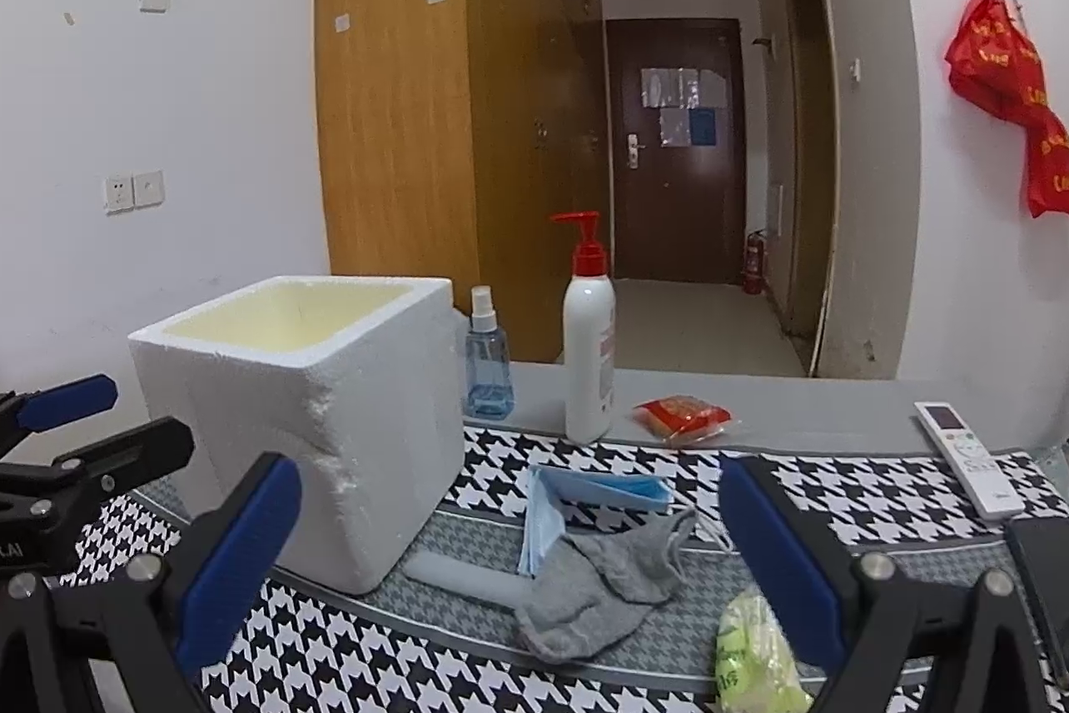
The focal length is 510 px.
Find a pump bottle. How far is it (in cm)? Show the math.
Location: (587, 361)
Opposite edges: (562, 328), (615, 325)
Apparent span = √((615 − 562)² + (328 − 325)²) = 53 px
Physical span ≈ 4.5 cm
Distance from the camera = focal length × physical span ÷ apparent span = 510 × 4.5 ÷ 53 = 43.3 cm
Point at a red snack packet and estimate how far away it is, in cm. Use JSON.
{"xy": [683, 416], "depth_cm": 42.8}
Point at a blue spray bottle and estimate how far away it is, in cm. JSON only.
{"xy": [486, 361], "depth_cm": 48.4}
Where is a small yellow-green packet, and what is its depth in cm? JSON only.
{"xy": [753, 661], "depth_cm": 17.7}
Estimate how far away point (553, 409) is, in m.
0.508
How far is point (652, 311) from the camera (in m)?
3.203
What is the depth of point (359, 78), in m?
1.505
